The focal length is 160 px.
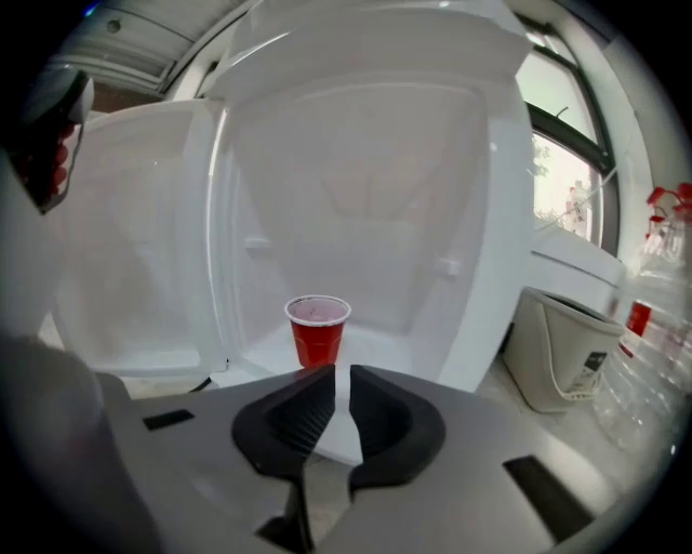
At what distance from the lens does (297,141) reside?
228mm

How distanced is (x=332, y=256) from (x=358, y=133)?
8.42 inches

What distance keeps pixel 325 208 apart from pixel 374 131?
0.504 ft

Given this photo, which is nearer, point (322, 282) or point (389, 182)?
point (389, 182)

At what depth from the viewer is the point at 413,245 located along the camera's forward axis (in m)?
0.246

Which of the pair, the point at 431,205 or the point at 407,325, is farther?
the point at 407,325

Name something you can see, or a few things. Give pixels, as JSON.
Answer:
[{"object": "white bin", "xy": [568, 352]}, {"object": "red cup", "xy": [317, 331]}]

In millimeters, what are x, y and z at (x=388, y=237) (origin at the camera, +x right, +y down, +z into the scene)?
(67, -69, 251)

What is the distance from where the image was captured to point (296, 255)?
28.1cm

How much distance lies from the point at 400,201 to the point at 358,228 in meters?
0.080

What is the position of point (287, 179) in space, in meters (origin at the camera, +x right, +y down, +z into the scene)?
(-0.103, -0.175, 0.246)

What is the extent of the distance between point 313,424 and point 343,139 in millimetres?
351

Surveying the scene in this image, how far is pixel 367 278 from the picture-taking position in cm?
27.3

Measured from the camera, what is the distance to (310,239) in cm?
26.9

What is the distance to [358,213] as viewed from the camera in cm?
25.0

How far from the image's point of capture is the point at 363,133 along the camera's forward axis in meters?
0.213

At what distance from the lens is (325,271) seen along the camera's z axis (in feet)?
0.923
